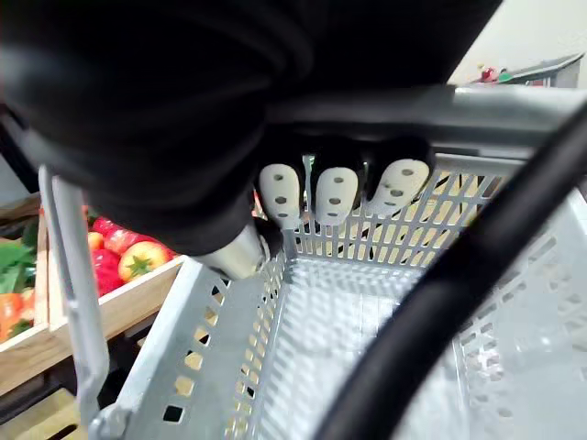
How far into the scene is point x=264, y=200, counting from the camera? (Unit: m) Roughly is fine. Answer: about 0.10 m
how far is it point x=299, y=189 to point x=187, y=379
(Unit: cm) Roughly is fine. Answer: about 13 cm
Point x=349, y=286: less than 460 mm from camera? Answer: yes
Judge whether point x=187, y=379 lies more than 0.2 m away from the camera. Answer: no
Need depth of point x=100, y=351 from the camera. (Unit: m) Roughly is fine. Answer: about 0.10 m
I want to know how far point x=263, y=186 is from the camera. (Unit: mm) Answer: about 91 mm
